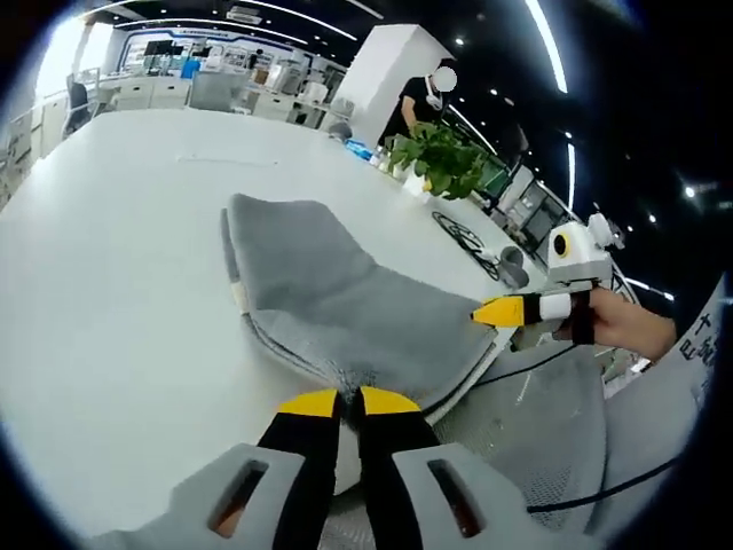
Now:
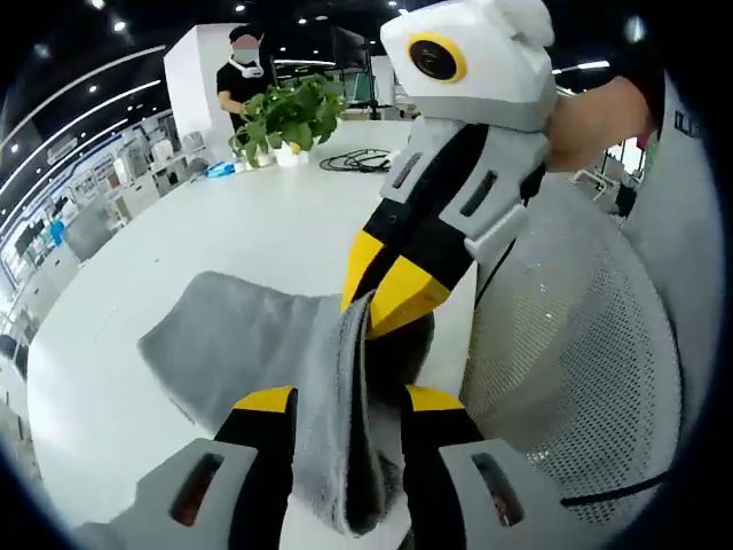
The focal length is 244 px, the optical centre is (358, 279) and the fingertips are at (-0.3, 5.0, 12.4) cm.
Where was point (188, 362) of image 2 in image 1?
[269, 243]
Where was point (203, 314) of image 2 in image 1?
[306, 226]
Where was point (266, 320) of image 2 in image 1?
[351, 269]
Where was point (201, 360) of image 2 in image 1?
[281, 250]
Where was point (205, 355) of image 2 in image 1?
[287, 251]
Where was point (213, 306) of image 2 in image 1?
[318, 229]
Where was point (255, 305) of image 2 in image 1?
[350, 255]
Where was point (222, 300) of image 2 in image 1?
[327, 232]
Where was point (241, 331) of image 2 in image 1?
[328, 261]
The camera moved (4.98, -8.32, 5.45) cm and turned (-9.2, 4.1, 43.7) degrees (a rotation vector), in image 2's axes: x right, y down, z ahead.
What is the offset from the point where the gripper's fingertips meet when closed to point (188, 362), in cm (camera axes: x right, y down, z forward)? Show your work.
In image 1: (269, 243)
Lens distortion: too large to triangulate
Depth ≈ 21.2 cm
Right of the camera ≈ -19.0 cm
Down from the camera ≈ 9.3 cm
From the fingertips = (right, down, depth) − fingertips = (-19.0, 9.3, 21.2) − (-0.3, 5.0, 12.4) = (-18.7, 4.3, 8.8) cm
Is that point where the fingertips would close? no
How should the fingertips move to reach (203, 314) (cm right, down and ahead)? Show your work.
In image 1: (306, 226)
Lens distortion: too large to triangulate
Depth ≈ 26.0 cm
Right of the camera ≈ -19.5 cm
Down from the camera ≈ 4.4 cm
From the fingertips = (right, down, depth) − fingertips = (-19.5, 4.4, 26.0) − (-0.3, 5.0, 12.4) = (-19.2, -0.6, 13.6) cm
Is that point where the fingertips would close? no
